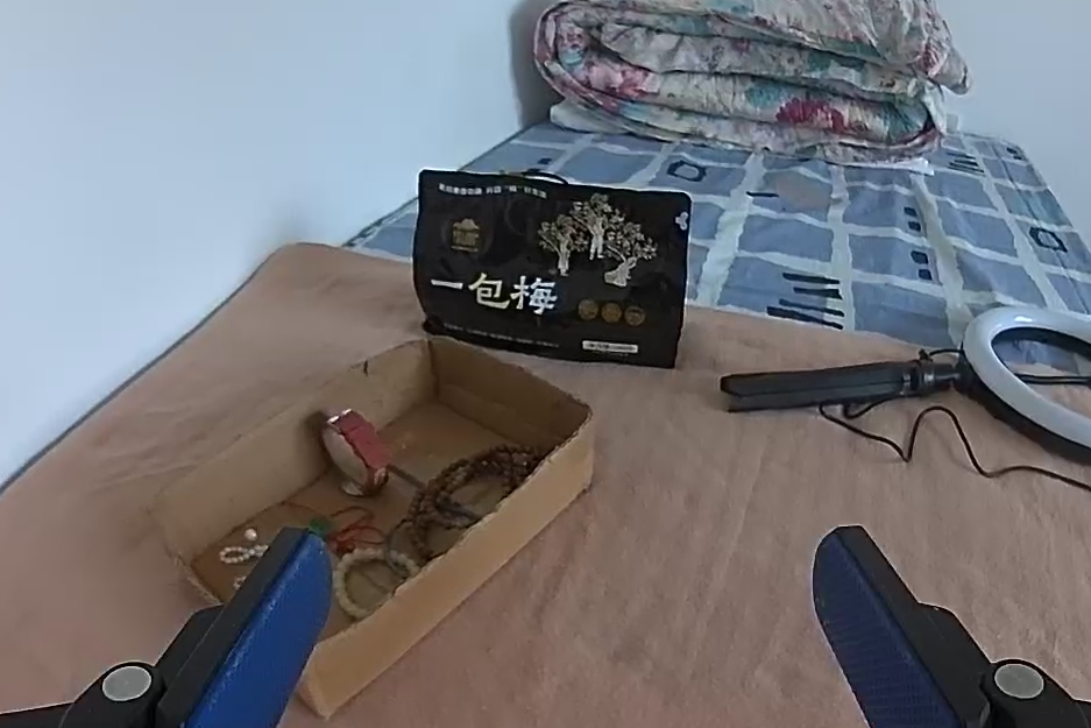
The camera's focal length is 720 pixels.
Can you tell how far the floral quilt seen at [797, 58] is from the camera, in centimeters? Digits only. 107.6
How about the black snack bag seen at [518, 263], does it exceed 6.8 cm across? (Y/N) Y.
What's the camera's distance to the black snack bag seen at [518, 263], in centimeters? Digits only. 60.0
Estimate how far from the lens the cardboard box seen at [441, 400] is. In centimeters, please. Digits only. 56.0
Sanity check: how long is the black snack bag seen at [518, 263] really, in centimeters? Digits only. 23.4
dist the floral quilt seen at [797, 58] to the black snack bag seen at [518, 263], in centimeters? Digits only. 74.7
